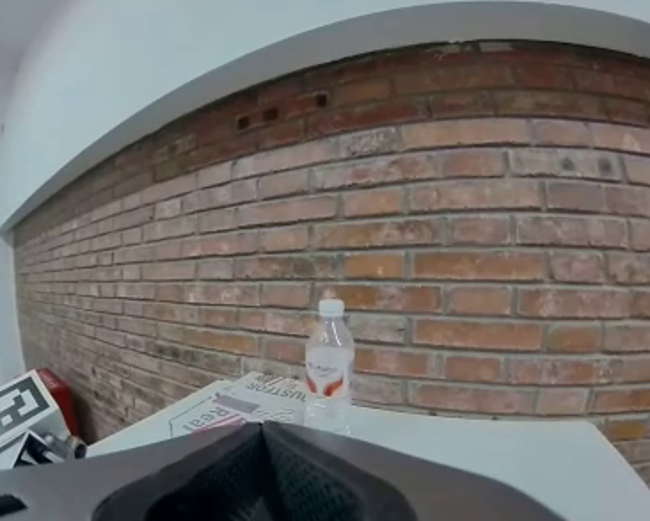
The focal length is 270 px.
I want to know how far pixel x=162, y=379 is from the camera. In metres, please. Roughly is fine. ~0.67 metres
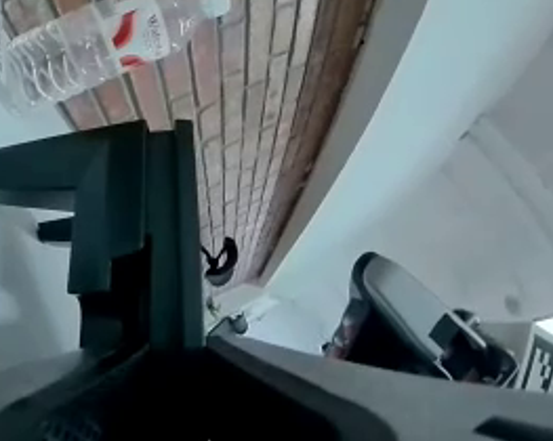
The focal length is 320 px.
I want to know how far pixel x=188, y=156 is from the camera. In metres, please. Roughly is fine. ~0.12 metres
